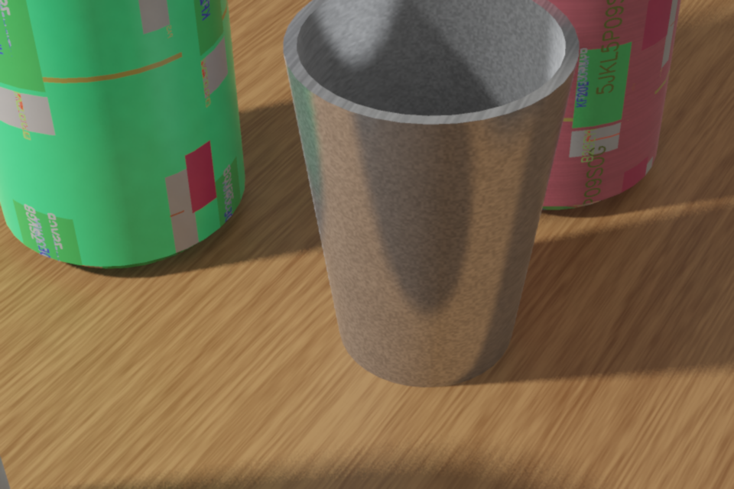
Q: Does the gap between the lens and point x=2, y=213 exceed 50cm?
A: No
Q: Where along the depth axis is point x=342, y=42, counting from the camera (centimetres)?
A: 30.5cm
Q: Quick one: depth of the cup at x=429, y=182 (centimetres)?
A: 26.9cm
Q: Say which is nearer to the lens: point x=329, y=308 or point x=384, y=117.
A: Point x=384, y=117
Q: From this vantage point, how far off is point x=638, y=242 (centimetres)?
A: 36.3cm
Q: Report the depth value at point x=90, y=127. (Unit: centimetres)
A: 32.0cm
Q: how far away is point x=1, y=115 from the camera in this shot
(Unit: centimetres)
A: 32.6cm
